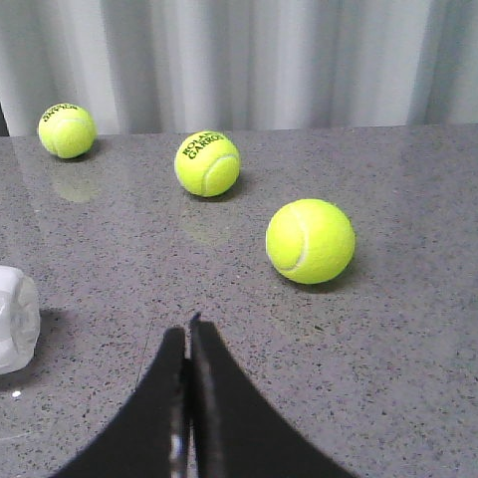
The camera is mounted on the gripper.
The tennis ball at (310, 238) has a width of 65mm.
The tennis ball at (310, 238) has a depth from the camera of 358mm.
